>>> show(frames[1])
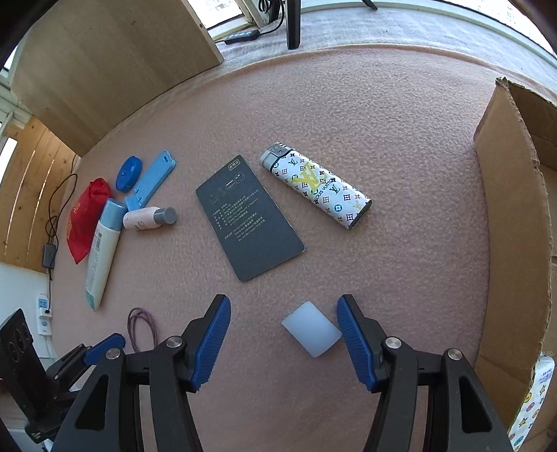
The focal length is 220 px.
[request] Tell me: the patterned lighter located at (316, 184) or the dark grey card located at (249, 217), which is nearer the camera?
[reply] the patterned lighter
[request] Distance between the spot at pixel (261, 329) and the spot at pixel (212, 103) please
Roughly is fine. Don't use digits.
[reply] twenty-four centimetres
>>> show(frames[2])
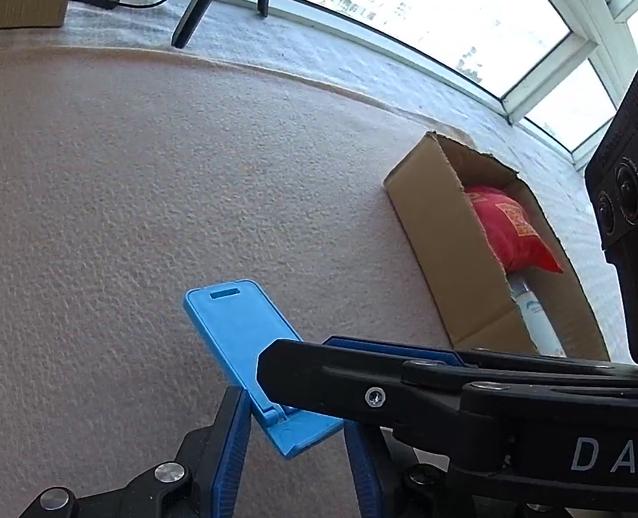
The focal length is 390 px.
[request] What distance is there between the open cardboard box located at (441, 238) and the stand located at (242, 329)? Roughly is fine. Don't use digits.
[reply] eighteen centimetres
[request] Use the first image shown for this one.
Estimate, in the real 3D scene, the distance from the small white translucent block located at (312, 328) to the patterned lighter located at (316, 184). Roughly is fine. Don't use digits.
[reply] eight centimetres
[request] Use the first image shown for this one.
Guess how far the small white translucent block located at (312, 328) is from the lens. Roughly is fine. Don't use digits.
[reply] eleven centimetres
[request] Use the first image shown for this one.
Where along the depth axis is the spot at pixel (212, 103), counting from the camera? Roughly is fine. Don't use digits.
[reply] twenty-two centimetres
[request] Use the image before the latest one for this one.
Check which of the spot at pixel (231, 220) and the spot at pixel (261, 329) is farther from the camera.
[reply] the spot at pixel (231, 220)
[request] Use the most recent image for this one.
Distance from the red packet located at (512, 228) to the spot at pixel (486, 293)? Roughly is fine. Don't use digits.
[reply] seven centimetres
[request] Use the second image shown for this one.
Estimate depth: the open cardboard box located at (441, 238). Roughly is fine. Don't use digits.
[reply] twenty-seven centimetres
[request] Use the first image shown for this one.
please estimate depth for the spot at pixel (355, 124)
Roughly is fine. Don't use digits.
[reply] fifteen centimetres
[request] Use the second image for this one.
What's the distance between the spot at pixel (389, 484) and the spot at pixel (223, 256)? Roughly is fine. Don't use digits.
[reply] sixteen centimetres
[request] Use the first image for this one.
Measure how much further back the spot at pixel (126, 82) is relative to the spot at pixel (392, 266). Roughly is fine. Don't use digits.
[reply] fifteen centimetres
